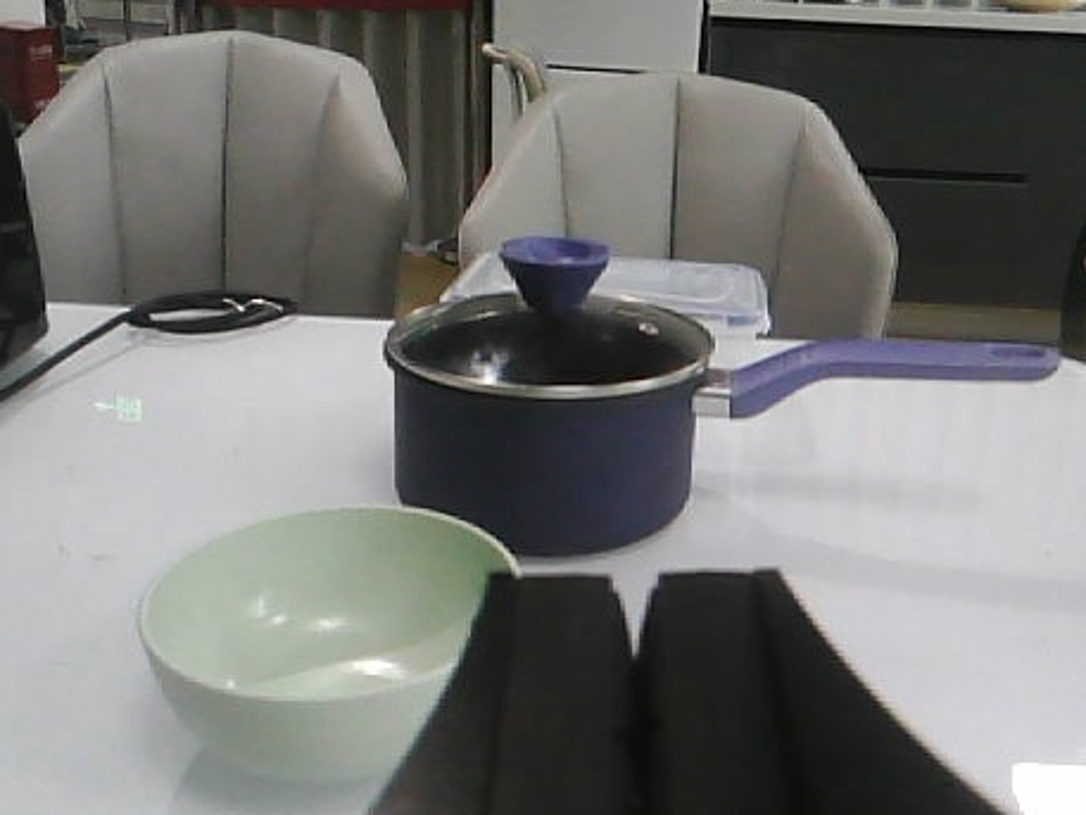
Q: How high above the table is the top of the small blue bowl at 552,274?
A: 5.4 inches.
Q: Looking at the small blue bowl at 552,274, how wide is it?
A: 1.8 inches.
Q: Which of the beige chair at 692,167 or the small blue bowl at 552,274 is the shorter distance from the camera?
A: The small blue bowl.
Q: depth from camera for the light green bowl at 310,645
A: 19.5 inches.
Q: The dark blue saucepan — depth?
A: 21.5 inches.
